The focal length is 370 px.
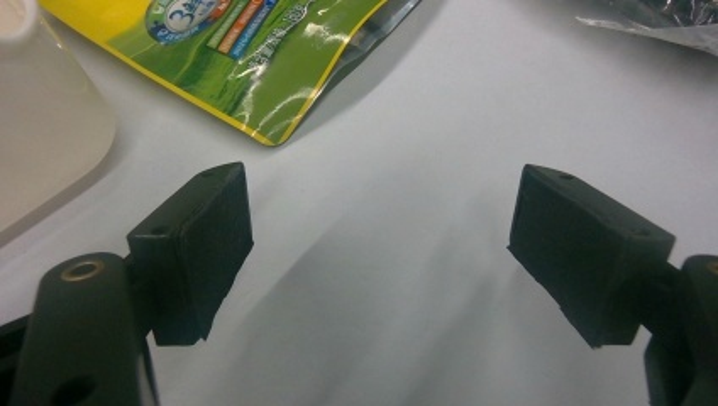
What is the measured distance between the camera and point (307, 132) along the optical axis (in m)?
0.141

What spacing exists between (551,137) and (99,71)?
0.191 m

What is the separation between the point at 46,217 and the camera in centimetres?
12.7

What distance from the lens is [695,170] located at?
0.420 feet

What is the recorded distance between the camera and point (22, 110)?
0.101m

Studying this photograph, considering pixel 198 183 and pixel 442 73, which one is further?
pixel 442 73

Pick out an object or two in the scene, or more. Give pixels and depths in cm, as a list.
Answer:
- yellow-green pouch (254, 58): 13.9 cm

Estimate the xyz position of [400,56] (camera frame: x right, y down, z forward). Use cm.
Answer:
(1.8, -6.4, 15.9)

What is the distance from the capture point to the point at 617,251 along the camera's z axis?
0.071 m

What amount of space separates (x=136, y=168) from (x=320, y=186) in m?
0.070

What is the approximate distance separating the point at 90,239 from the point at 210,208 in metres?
0.071

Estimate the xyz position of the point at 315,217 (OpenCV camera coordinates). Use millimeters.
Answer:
(-15, 5, 124)

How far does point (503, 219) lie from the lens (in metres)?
0.121

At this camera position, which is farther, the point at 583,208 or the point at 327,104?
the point at 327,104

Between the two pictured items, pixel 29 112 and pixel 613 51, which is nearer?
pixel 29 112

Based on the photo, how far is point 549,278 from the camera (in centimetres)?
8.9

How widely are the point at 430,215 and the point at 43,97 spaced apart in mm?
120

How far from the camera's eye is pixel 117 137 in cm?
14.3
